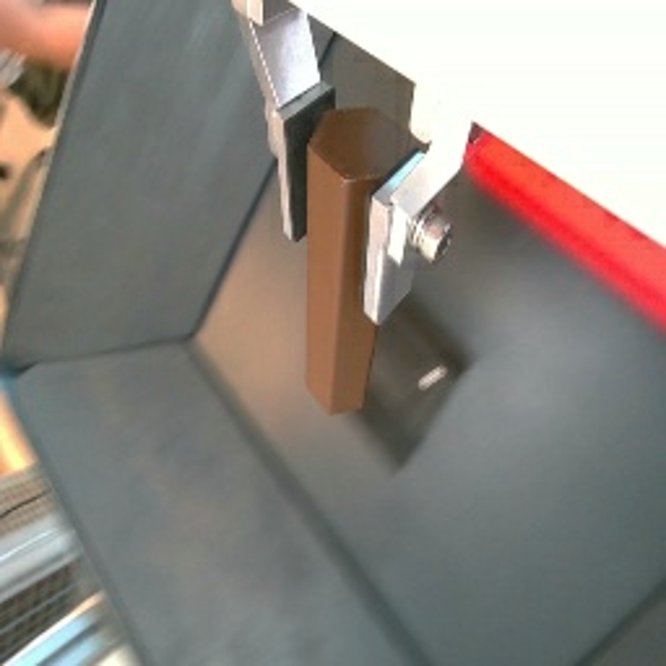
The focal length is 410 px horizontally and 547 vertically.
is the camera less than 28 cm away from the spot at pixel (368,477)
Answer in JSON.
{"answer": false}
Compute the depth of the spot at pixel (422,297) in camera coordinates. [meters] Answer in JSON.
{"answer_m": 0.420}
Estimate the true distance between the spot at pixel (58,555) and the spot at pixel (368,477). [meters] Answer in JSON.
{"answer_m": 1.097}
